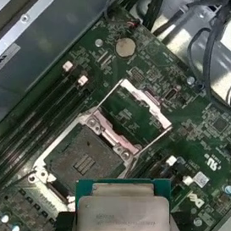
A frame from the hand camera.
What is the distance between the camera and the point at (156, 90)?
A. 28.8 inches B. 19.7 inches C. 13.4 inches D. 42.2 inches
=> C
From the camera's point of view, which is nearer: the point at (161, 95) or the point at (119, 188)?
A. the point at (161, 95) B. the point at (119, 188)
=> B
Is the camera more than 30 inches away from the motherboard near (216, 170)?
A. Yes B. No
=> B
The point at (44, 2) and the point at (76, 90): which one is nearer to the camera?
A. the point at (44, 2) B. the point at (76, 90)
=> A
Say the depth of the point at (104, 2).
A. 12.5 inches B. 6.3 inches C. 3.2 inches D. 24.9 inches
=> A
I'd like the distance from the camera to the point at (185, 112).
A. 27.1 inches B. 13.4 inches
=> B
